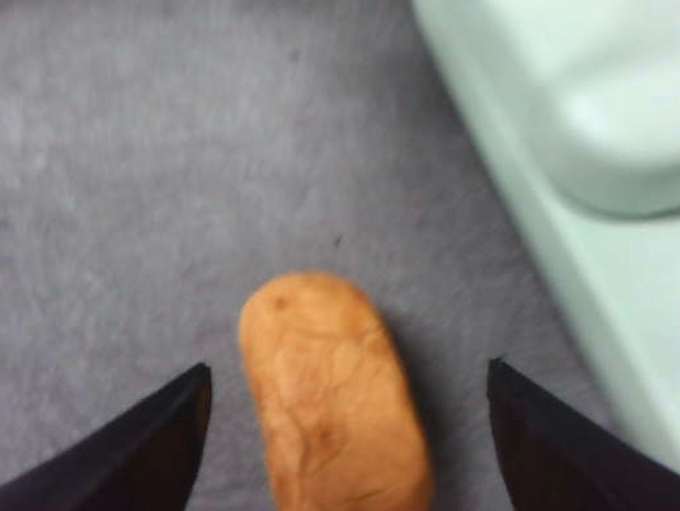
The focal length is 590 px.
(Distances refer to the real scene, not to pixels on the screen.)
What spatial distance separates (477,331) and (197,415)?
0.144 m

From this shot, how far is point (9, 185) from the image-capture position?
0.858ft

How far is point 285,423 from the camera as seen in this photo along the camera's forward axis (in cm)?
17.2

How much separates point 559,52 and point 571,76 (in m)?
0.010

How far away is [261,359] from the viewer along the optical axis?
0.610ft

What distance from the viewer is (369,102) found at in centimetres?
28.8

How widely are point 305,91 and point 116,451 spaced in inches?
9.11

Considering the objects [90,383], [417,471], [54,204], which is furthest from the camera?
[54,204]

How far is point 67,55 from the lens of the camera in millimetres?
296

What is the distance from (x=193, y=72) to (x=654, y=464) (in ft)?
0.885

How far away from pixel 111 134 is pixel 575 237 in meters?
0.208

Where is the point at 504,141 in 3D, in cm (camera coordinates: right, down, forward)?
(5.8, -4.0, 20.7)

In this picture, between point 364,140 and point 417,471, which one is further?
point 364,140

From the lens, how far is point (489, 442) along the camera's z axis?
0.699 feet

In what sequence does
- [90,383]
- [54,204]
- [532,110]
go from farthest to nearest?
[54,204] > [90,383] > [532,110]

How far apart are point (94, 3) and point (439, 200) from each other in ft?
0.700

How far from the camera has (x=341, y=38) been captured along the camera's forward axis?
0.307 meters

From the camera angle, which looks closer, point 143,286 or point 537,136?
point 537,136

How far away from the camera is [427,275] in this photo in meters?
0.244

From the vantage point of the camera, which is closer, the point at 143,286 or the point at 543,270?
the point at 543,270

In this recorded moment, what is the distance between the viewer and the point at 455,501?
0.205 m

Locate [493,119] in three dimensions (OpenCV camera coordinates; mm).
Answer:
(55, -49, 211)

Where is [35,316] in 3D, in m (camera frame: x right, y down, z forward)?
(-0.120, 0.024, 0.235)
